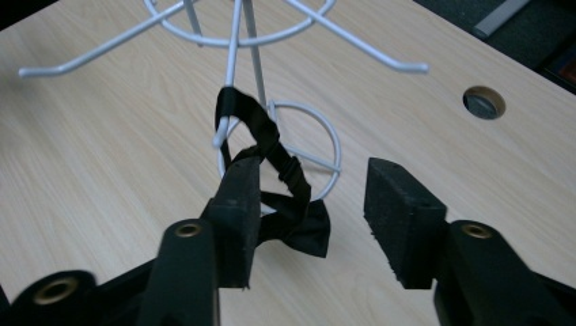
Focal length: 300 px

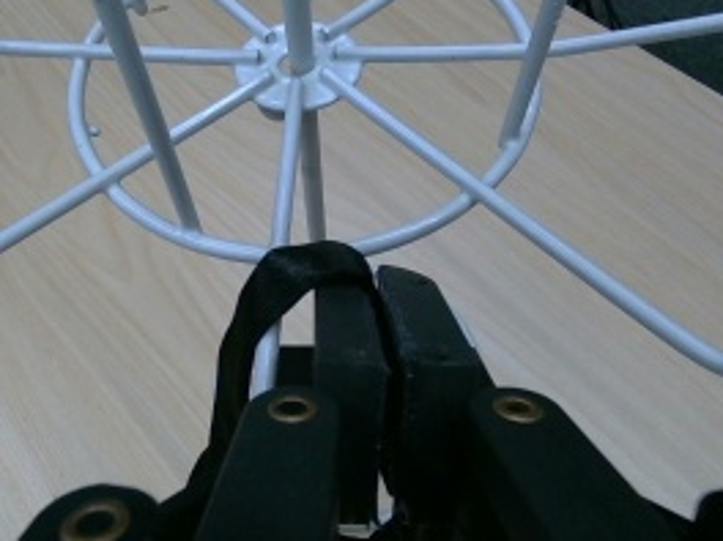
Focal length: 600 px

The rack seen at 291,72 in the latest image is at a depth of 5.0 in.
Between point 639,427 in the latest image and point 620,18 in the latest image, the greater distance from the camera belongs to point 620,18 in the latest image.
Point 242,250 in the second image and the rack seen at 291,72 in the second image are 2.2 in apart.
